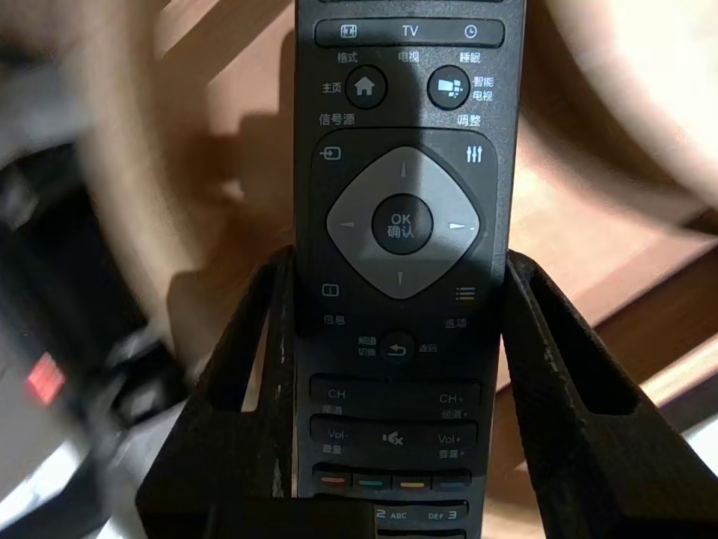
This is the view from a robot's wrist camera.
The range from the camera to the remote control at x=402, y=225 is 0.085 metres.
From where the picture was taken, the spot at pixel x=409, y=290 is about 0.086 metres away.
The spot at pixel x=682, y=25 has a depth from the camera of 0.171 metres.
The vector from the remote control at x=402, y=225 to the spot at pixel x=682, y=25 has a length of 0.157 metres.
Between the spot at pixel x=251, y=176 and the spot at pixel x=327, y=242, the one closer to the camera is the spot at pixel x=327, y=242.
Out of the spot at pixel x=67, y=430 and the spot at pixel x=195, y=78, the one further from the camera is the spot at pixel x=67, y=430.
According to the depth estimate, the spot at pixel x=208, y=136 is 0.251 metres from the camera.
